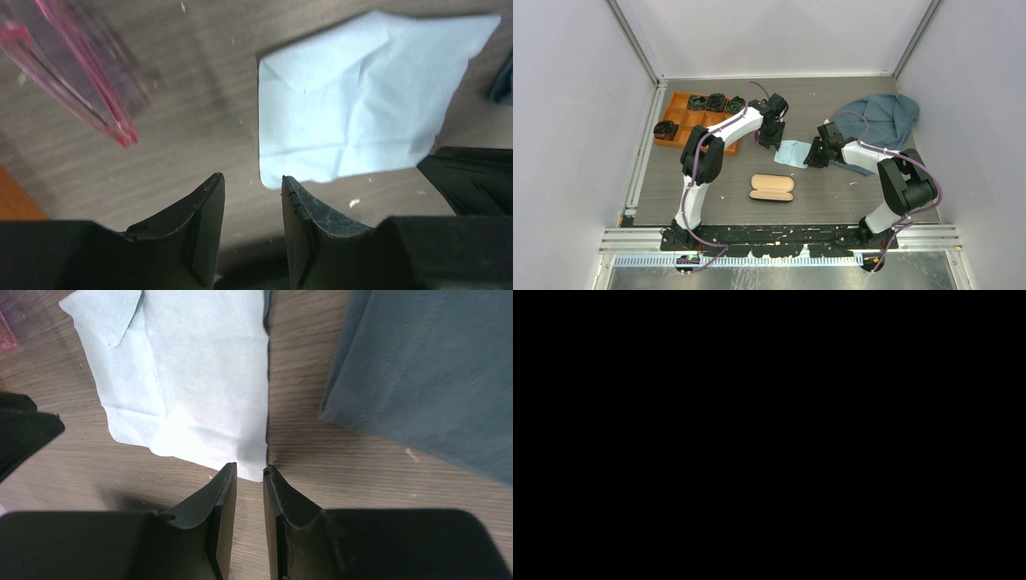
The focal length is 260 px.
Measured sideways from the fingers, the position of the large dark blue-grey cloth @ x=436, y=375 is 0.07 metres to the right.
